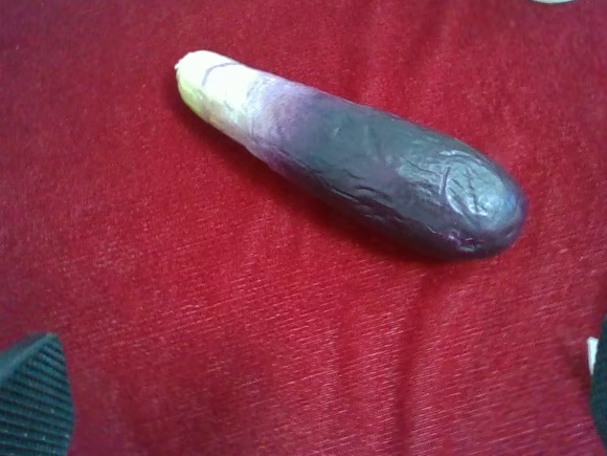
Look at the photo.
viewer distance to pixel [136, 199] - 27cm
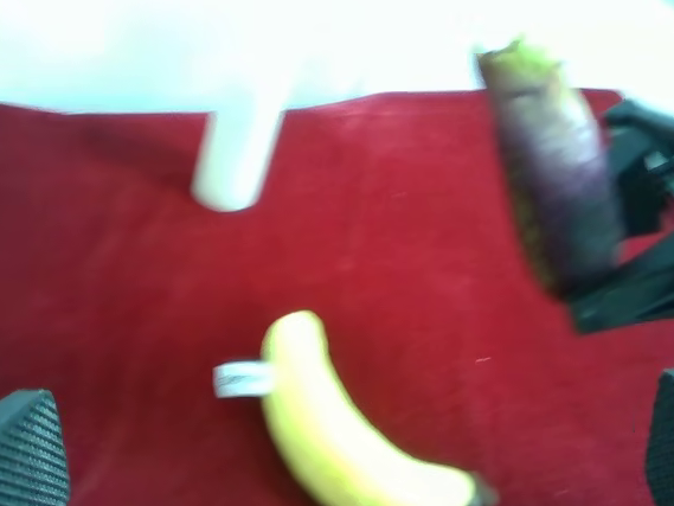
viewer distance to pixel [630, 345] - 65cm
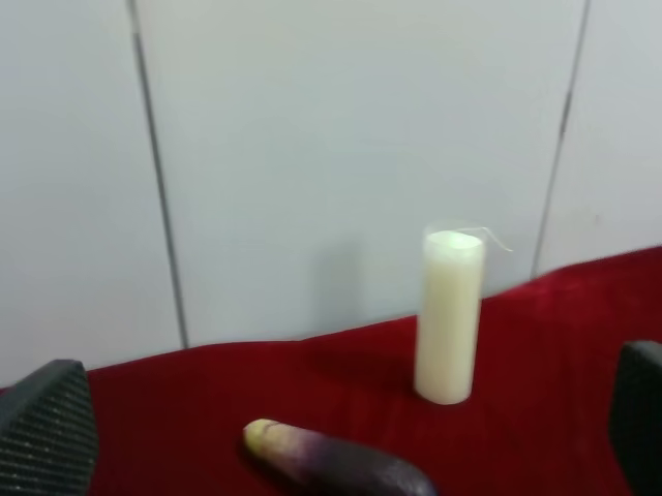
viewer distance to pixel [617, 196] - 71cm
